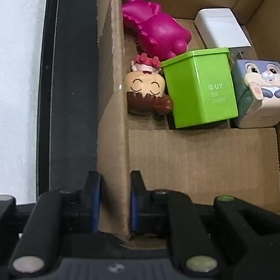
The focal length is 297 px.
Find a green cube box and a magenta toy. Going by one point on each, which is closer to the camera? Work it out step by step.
Green cube box: at (200, 89), depth ≈ 19.2 cm
Magenta toy: at (154, 31), depth ≈ 21.9 cm
Depths: 19.2 < 21.9
Answer: green cube box
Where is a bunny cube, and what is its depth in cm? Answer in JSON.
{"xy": [263, 90], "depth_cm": 20.0}
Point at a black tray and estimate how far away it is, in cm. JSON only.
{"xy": [71, 65], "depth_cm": 25.3}
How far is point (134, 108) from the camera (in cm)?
21.8
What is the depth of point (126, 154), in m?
0.12
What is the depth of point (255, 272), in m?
0.05
